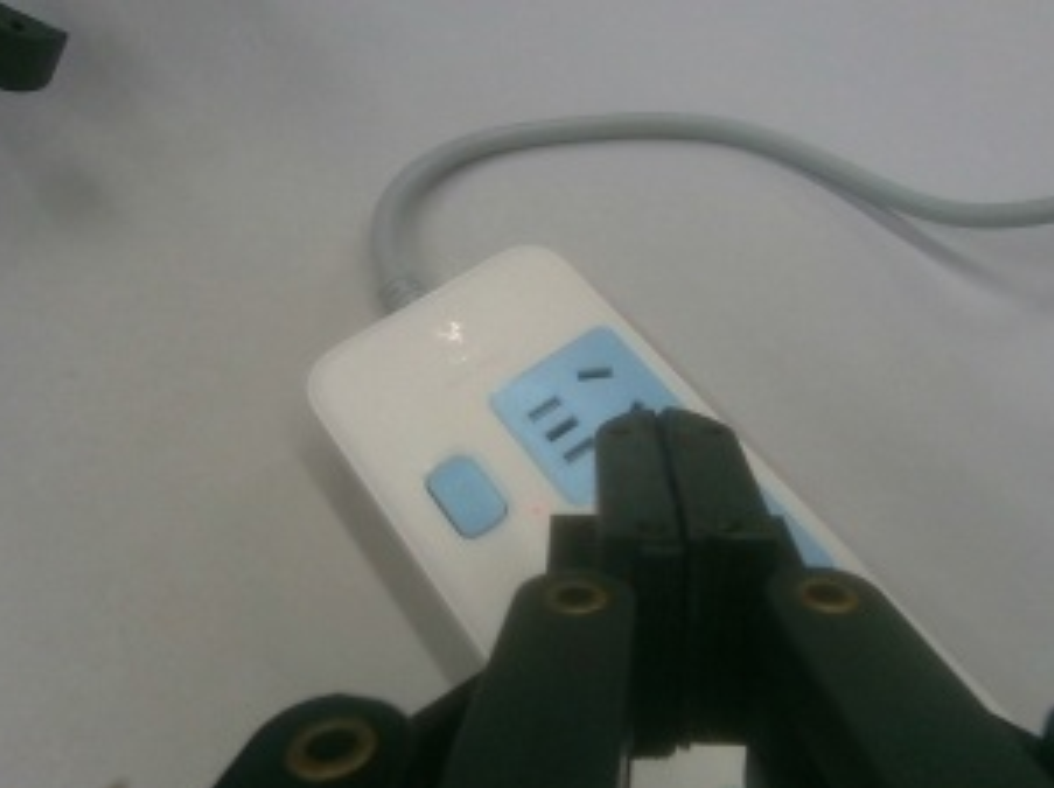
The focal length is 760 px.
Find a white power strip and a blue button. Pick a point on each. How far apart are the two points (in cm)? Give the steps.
White power strip: pixel (551, 457), depth: about 16.1 cm
Blue button: pixel (467, 492), depth: about 15.7 cm
Difference in the image plane: about 1.9 cm
Depth difference = 16.1 - 15.7 = 0.4 cm
Straight-line distance = sqrt(difference in the image plane^2 + depth difference^2) = sqrt(1.9^2 + 0.4^2) = 1.9 cm
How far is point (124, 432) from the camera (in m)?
0.192
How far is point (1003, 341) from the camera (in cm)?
21.3
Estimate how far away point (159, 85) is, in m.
0.251
